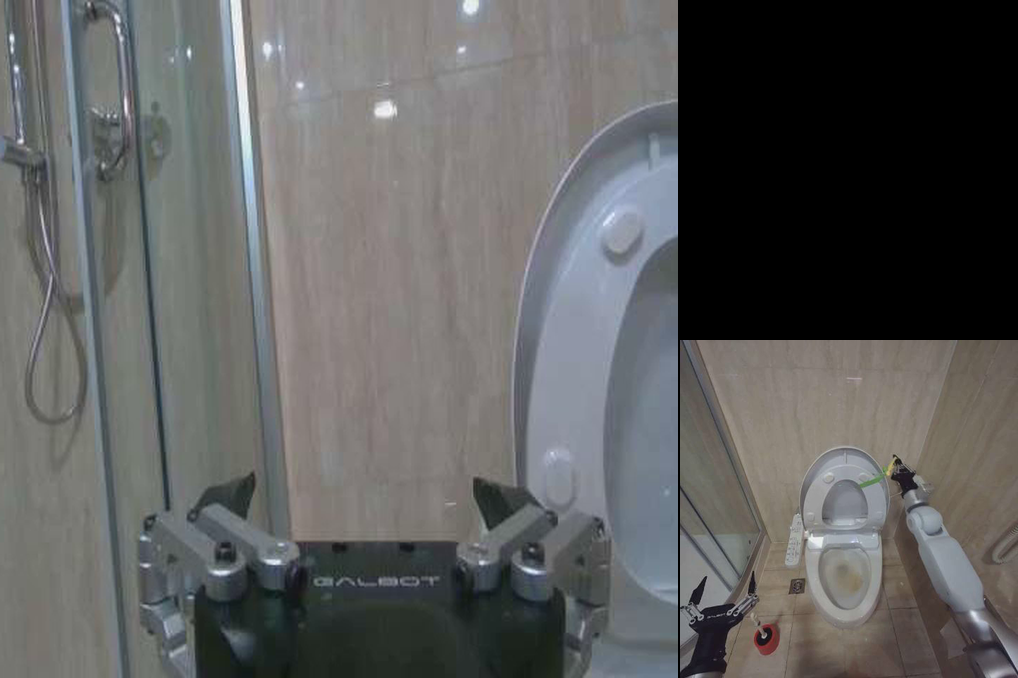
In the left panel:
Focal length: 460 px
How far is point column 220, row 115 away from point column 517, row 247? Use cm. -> 59.9 cm
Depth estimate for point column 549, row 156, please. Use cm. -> 86.5 cm
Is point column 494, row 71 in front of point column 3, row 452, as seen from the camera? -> yes
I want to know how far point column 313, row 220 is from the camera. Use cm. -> 95.3 cm
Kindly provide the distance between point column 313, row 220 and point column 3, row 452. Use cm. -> 81.7 cm
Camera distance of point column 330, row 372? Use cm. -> 93.4 cm
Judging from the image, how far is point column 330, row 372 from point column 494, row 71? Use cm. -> 54.5 cm
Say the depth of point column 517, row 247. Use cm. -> 87.4 cm
